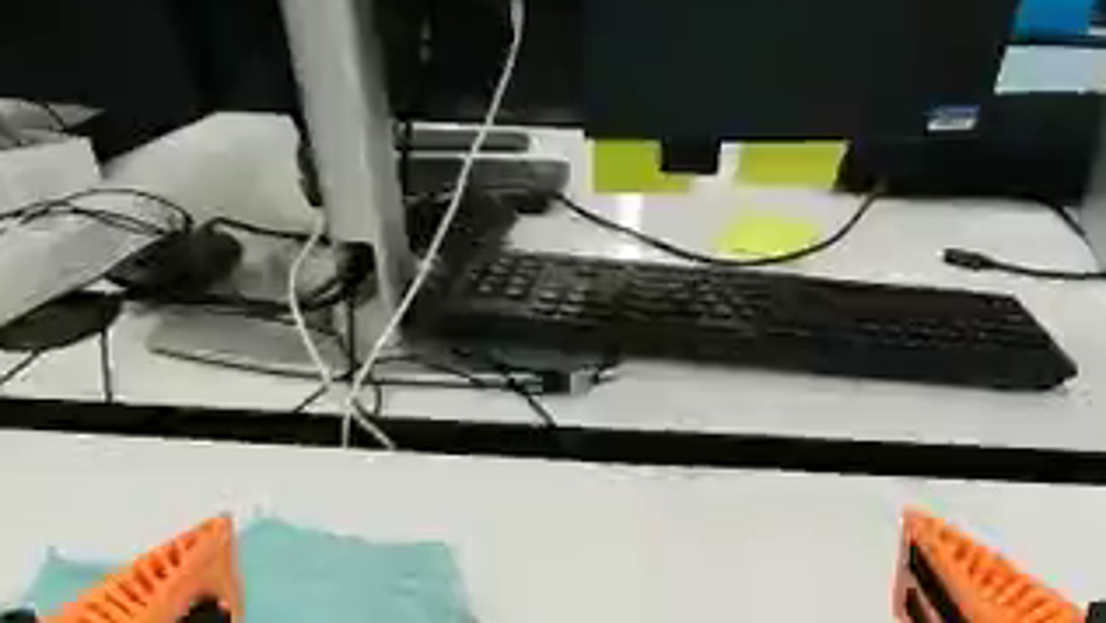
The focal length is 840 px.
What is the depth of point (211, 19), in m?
0.560
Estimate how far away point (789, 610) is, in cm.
39.9
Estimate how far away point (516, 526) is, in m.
0.447
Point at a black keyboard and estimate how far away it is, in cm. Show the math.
Position in the image: (589, 306)
Edges: (440, 294), (1054, 345)
Span in the image = √((1054 − 440)² + (345 − 294)²) = 616 px
Real span ≈ 41.4 cm
Depth = focal length × real span ÷ span in the image = 840 × 41.4 ÷ 616 = 56.5 cm
